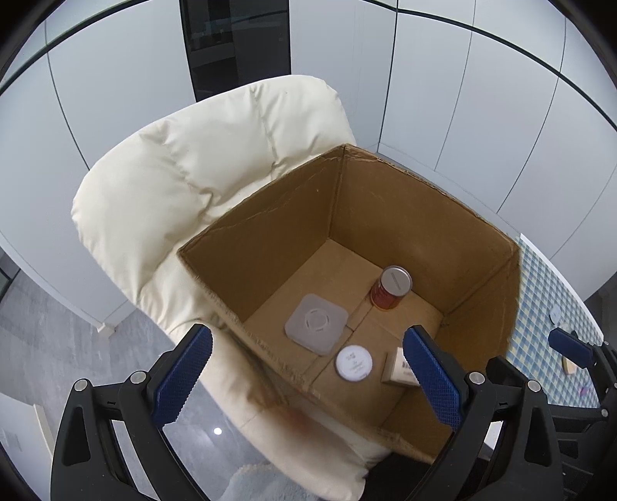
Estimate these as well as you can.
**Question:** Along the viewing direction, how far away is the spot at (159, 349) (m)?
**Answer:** ~0.721 metres

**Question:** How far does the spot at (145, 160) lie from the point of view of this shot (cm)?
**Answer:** ~24.2 centimetres

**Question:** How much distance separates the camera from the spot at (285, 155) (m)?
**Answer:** ~0.404 metres

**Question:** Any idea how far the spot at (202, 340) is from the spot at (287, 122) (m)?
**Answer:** ~0.385 metres

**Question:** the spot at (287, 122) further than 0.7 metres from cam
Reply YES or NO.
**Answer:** NO

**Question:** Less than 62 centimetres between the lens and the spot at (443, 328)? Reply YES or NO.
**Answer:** YES

